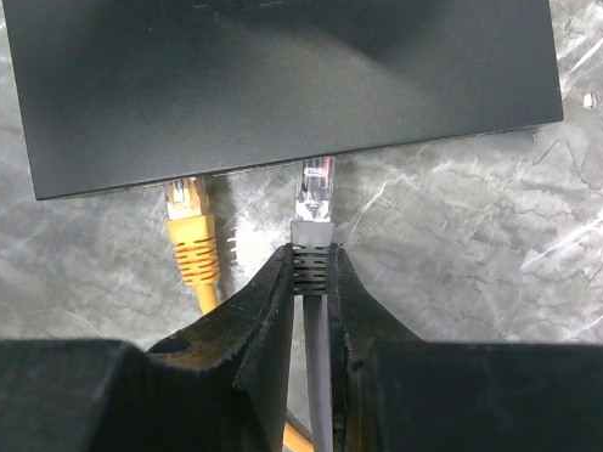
[request] Who's farther from the camera here, the black switch at pixel (271,33) or the yellow plug at pixel (187,230)?
[reply] the yellow plug
[request] What is the distance between the camera and the spot at (265,124) in inches?
[reply] 5.4 in
[request] How far are the spot at (265,124) and the yellow plug at pixel (187,230) from each other in inches?
[reply] 1.8 in
[request] What's the straight distance from the black switch at pixel (271,33) over to the spot at (56,24) in inches?
[reply] 2.4 in
[request] Check the photo: how much farther is the spot at (94,331) than the spot at (333,159) in inches?
[reply] 1.1 in
